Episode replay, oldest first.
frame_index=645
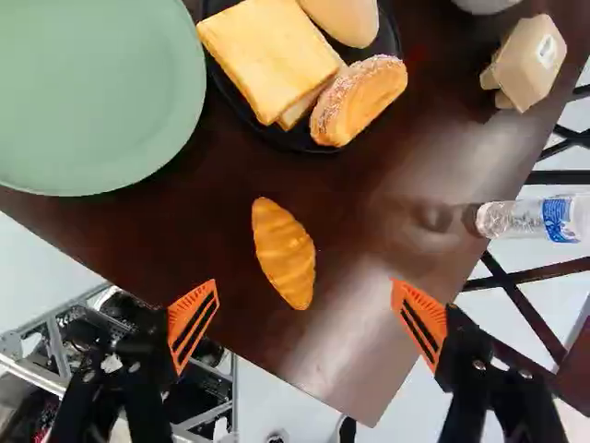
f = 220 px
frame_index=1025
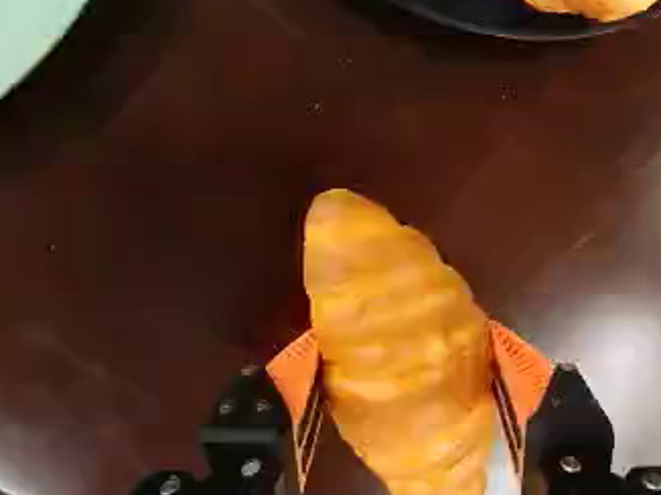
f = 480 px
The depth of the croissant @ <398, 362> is 158 millimetres.
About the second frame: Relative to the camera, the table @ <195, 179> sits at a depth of 191 millimetres.
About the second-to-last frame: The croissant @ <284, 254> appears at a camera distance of 242 millimetres.
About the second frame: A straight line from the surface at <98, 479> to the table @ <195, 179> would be 126 millimetres long.
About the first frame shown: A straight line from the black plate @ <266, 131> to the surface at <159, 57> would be 132 millimetres long.
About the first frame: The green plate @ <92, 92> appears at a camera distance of 216 millimetres.
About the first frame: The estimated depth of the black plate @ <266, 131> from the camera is 261 millimetres.
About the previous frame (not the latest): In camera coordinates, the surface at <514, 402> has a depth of 94 millimetres.
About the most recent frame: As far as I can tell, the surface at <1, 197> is 191 millimetres from the camera.
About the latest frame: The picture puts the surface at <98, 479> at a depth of 209 millimetres.
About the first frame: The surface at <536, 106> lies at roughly 402 millimetres from the camera.
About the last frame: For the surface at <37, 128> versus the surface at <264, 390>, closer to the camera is the surface at <264, 390>.
